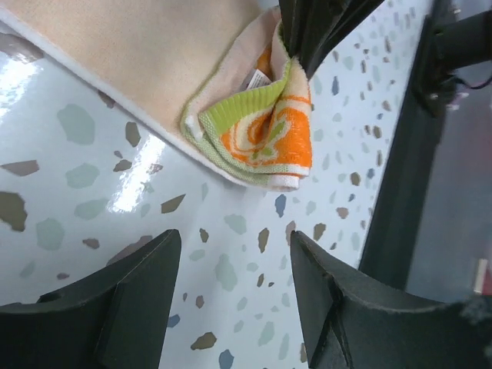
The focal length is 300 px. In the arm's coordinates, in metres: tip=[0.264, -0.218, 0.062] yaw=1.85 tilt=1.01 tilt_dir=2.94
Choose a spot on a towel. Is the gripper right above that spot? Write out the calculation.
Towel: pixel (149, 53)
Going straight down, the gripper lands at: (186, 225)
Error right in the image ≈ -0.027 m
Error up in the image ≈ 0.103 m
Image right, in the arm's axes = (cos(yaw), sin(yaw)) = (cos(1.85), sin(1.85)) = (-0.276, 0.961)
Image up, in the arm's axes = (-sin(yaw), cos(yaw)) = (-0.961, -0.276)
Move = error right × image right + error up × image up = -0.027 × (-0.276, 0.961) + 0.103 × (-0.961, -0.276) = (-0.092, -0.054) m
Goal = tip + move = (0.264, -0.218) + (-0.092, -0.054) = (0.172, -0.272) m
Length of the move = √((-0.092)² + (-0.054)²) = 0.107 m
Lined up (within 0.02 m)? 0.107 ≥ 0.02, so no
